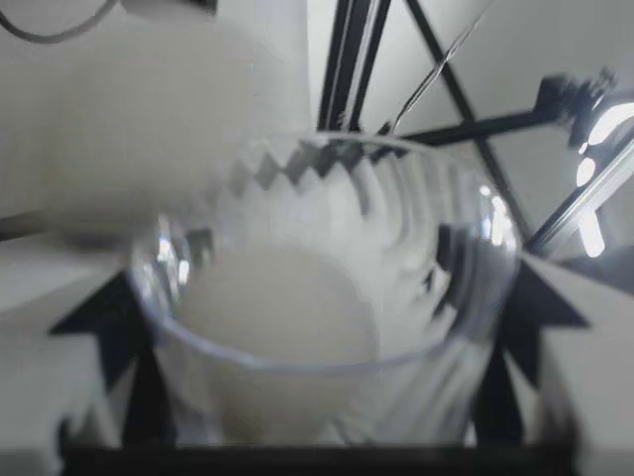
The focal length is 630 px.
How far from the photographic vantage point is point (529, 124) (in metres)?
0.881

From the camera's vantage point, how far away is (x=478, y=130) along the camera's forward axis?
888 mm

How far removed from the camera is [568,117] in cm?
83.8

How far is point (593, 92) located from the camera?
81.4 centimetres
